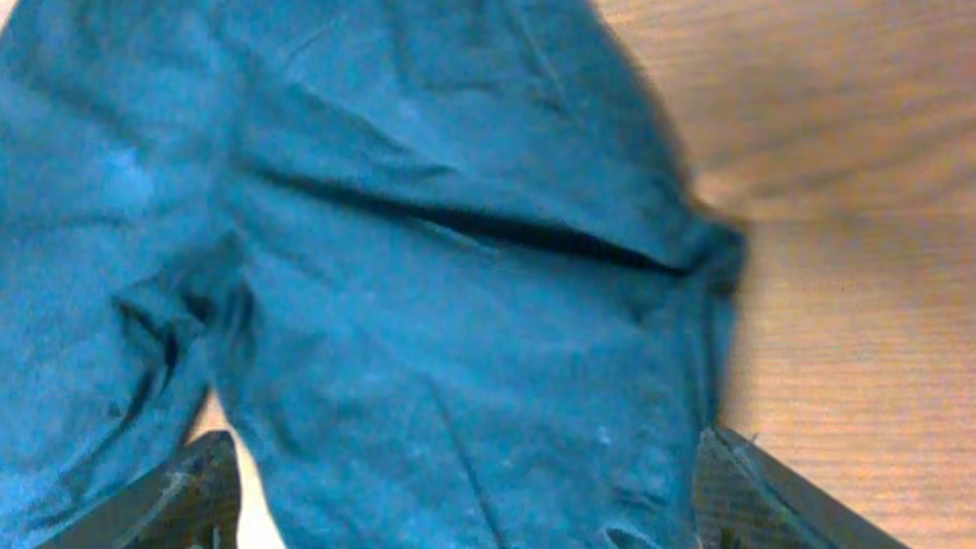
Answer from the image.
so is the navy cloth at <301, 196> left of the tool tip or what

Yep.

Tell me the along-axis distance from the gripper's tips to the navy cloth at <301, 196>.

Moving straight along its axis, the tool tip reaches the level of the navy cloth at <301, 196> after 11 inches.

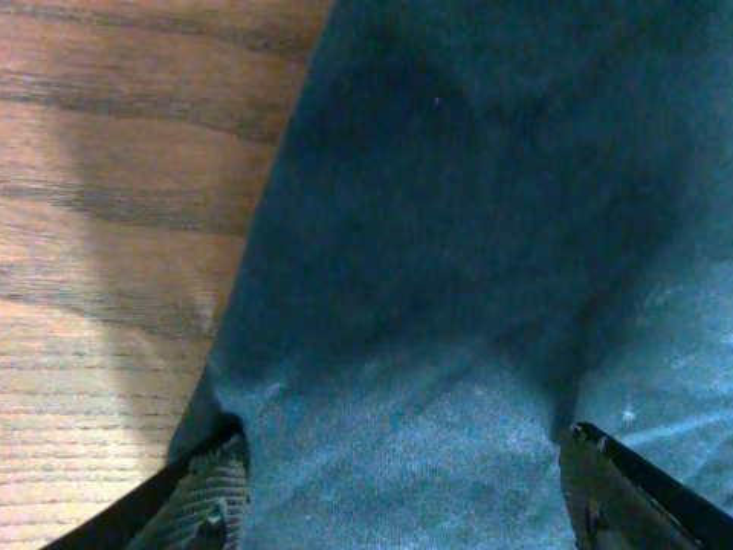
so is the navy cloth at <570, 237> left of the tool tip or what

Nope.

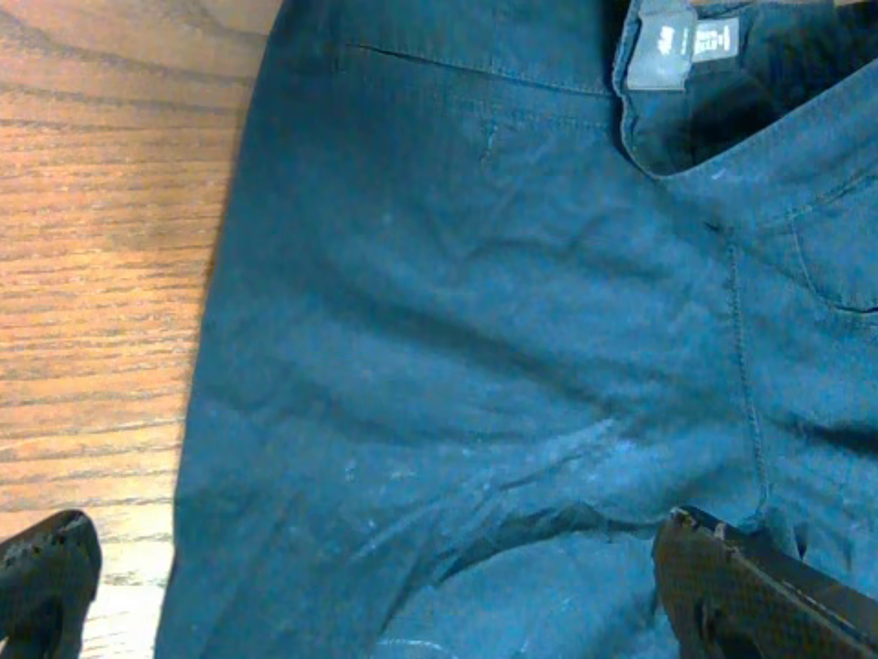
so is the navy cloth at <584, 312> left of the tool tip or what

Nope.

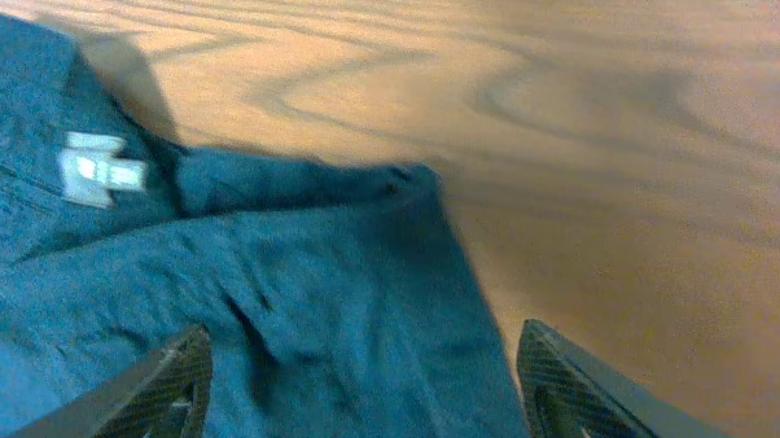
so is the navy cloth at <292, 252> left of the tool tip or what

Yep.

